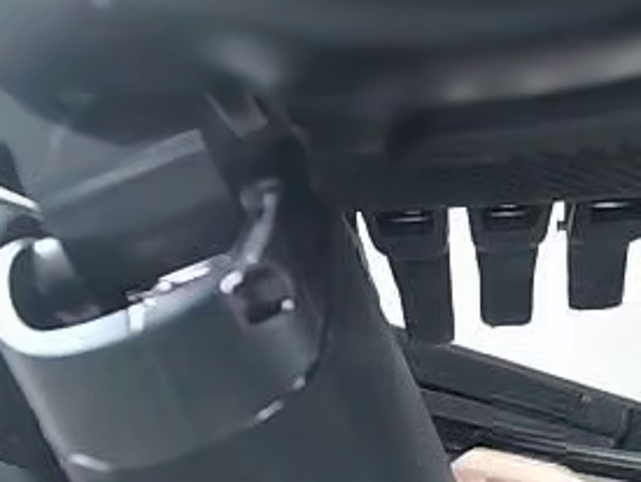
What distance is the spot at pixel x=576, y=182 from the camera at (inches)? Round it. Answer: 3
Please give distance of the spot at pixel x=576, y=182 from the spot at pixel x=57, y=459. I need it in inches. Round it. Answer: 8
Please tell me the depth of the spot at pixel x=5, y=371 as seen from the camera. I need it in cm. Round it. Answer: 23
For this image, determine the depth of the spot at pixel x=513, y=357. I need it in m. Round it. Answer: 0.35
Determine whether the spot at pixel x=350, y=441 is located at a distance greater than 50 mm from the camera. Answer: Yes
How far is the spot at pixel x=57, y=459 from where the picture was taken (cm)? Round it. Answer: 23
